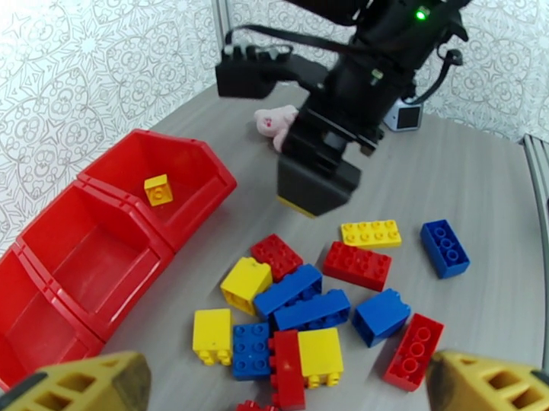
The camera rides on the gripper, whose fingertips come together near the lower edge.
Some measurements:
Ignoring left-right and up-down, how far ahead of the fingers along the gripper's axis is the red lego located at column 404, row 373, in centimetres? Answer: 8.2 centimetres along the approach axis.
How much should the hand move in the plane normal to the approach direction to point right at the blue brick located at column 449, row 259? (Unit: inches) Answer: It's 6.8 inches right and 3.3 inches down in the gripper's frame.
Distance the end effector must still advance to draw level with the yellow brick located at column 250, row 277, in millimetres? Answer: Approx. 175 millimetres.
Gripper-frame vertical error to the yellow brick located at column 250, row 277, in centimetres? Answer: Shift 9.3 centimetres down.
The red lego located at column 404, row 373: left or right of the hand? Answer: Right!
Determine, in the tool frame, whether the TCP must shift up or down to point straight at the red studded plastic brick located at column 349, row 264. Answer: You'd move down.
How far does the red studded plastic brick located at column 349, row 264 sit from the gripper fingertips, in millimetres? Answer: 218 millimetres in a straight line.
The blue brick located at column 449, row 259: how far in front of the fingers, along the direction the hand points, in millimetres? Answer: About 182 millimetres.
